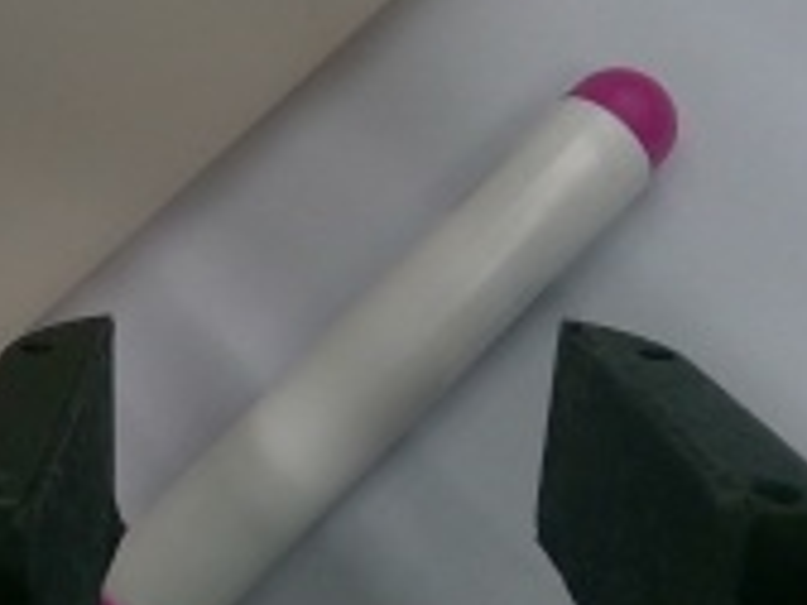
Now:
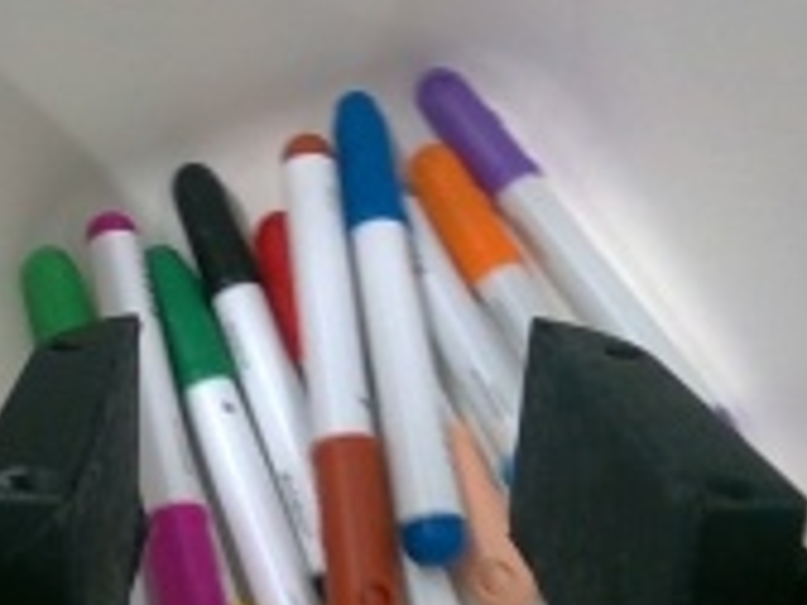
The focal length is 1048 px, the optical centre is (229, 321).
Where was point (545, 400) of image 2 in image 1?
on the gripper
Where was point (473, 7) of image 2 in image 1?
out of view
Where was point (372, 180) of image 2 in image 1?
out of view
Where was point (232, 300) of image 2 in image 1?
out of view
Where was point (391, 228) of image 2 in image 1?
out of view
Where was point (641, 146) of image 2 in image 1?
out of view
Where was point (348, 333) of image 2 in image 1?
out of view
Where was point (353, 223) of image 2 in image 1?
out of view
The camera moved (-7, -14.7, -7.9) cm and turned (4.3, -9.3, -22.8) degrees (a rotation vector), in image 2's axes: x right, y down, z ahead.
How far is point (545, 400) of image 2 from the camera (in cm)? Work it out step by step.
Match in image 1: it moves with the camera, so can't triangulate
Estimated depth ≈ 9.7 cm
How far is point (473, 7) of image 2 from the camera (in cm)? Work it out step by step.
Match in image 1: out of view, so can't triangulate
Estimated depth ≈ 29.0 cm
